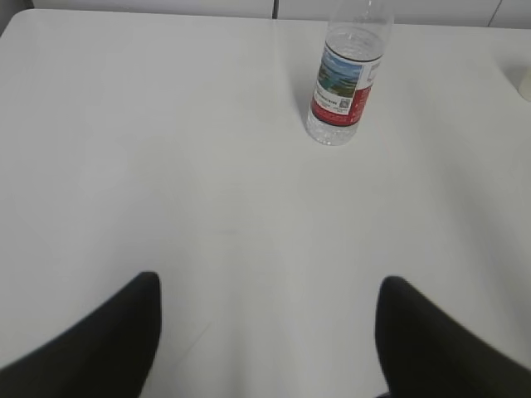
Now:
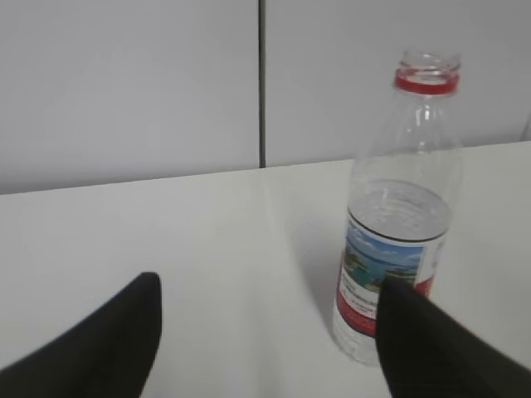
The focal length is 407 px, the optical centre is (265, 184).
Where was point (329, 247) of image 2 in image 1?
[315, 81]
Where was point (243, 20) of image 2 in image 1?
out of view
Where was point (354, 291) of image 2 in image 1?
[321, 93]
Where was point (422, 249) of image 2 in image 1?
[361, 66]
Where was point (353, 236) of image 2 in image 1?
[325, 57]
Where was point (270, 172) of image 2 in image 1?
[279, 23]
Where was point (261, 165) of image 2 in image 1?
[274, 16]
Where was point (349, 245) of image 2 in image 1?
[322, 64]
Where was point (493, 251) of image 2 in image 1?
[426, 96]
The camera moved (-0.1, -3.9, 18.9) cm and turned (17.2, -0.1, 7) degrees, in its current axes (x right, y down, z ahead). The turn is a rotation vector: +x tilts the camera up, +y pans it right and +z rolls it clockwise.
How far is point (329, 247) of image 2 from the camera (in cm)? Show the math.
Same point in image 1: (315, 81)
Lens distortion: small
With the camera's turn undone = (315, 81) rotated by (-17.2, 0.1, -7) degrees = (309, 200)
Shift in y = 200 − 247 = -47 px
Pixels from centre = 200 − 184 = 16 px
Depth = (focal length × move down − pixels from centre × move ahead) / shift = (407 × (-3.9) − 16 × 18.9) / (-47) = (-1587.3 − 302.4) / (-47) = -1889.7 / (-47) = 40.2 cm
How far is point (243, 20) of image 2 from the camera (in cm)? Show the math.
Same point in image 1: out of view, so can't triangulate
Estimated depth ≈ 44.9 cm
